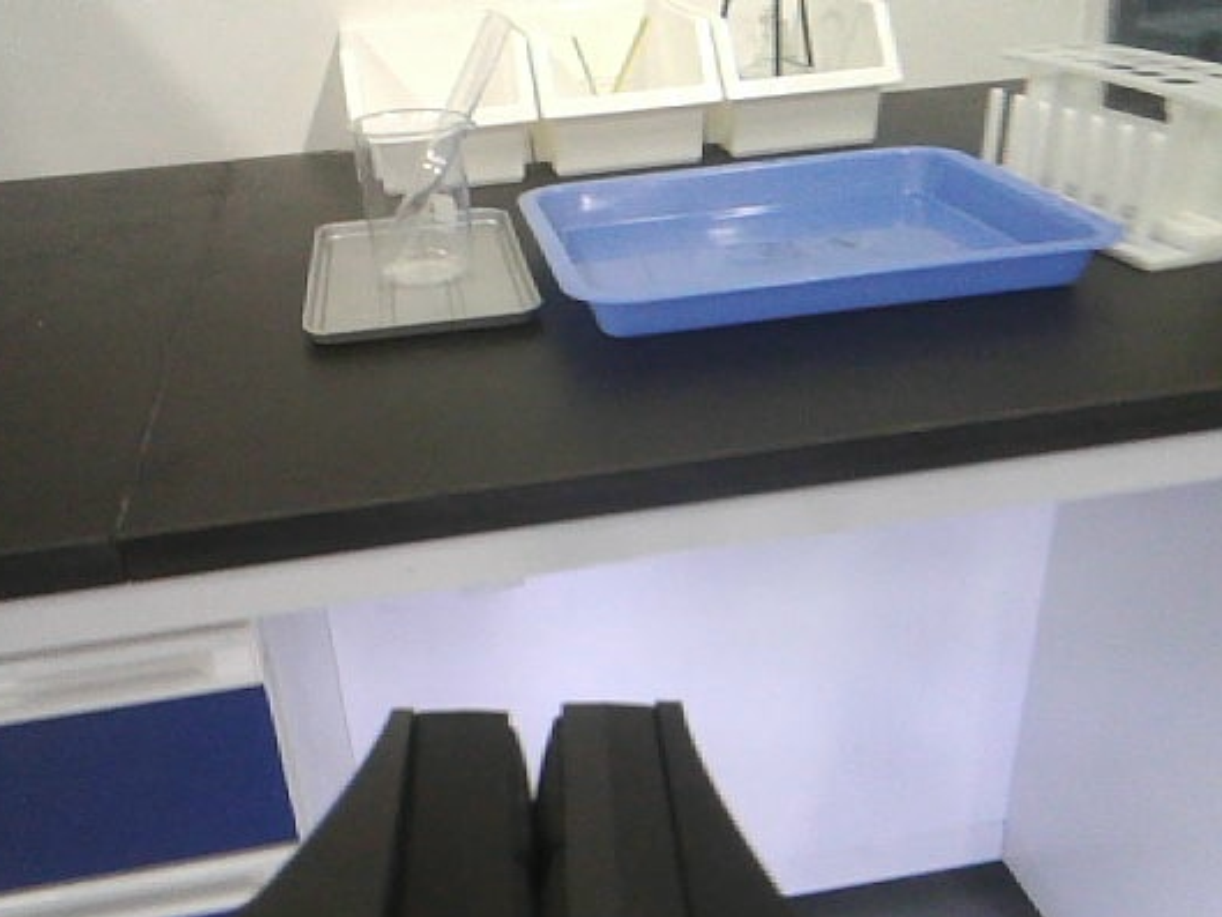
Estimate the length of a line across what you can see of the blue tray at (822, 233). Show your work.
Actual size ~ 32.9 cm
Edges: (550, 264), (1078, 205)
Apparent size = sqrt((1078 - 550)**2 + (264 - 205)**2) = 531 px
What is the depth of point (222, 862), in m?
0.617
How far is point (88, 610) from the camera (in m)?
0.517
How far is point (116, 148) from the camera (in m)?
1.117
